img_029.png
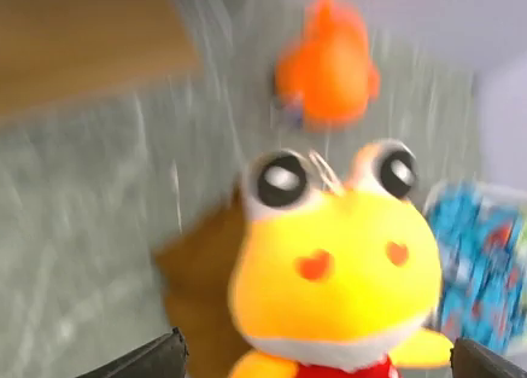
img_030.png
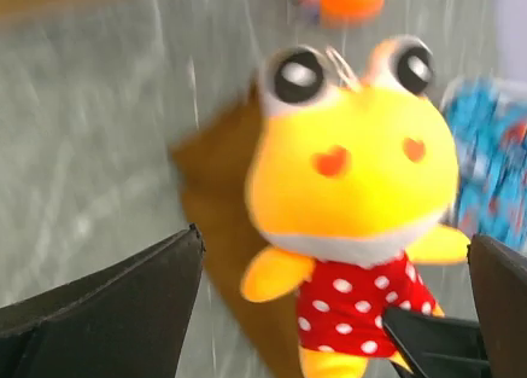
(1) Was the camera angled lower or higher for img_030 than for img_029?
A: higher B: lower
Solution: B
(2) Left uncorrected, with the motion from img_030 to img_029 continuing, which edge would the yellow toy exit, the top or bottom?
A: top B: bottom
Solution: B
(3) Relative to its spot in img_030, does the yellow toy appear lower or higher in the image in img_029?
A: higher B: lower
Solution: B
